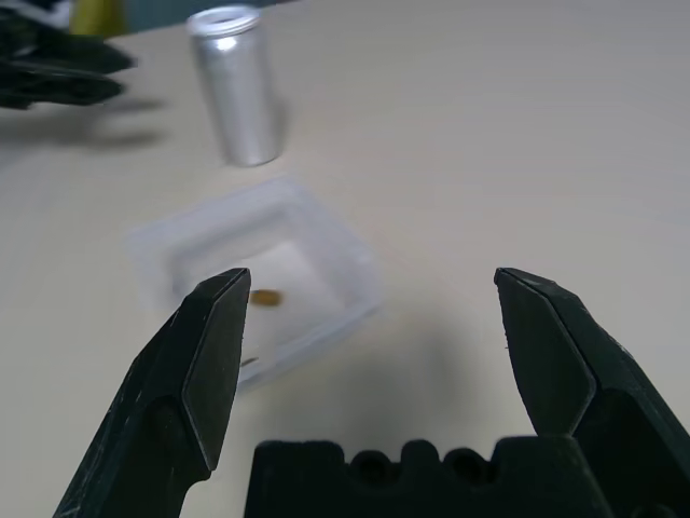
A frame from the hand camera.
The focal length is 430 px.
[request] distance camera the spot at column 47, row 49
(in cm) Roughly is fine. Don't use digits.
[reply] thirty-two centimetres
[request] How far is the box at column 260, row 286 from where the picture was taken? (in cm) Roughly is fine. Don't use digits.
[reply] twenty-six centimetres
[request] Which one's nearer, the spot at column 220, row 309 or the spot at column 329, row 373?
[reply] the spot at column 220, row 309
